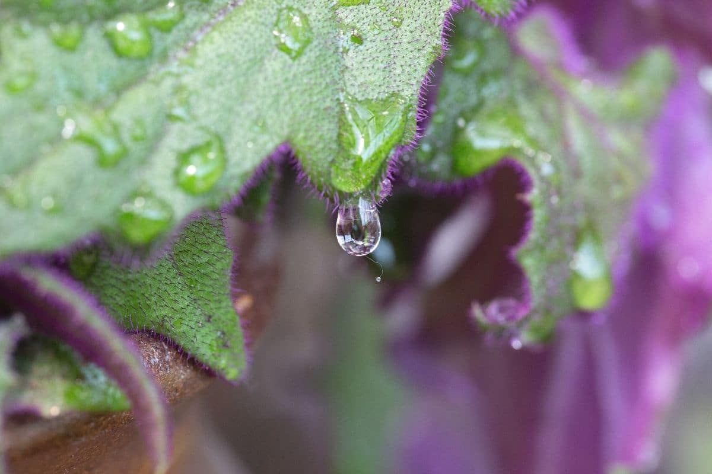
Depth-wise, the water droplet on leaf seen at x=367, y=139 or the tiny water bead seen at x=590, y=274: which comes first? Format: JSON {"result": "water droplet on leaf"}
How wide does the hand have to open to take the small green leaf seen at x=175, y=294? (in metres) Format: JSON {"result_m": 0.015}
Which is nearer to the camera, would you say: the small green leaf seen at x=175, y=294 or the out-of-focus leaf seen at x=549, y=145? Format: JSON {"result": "small green leaf"}
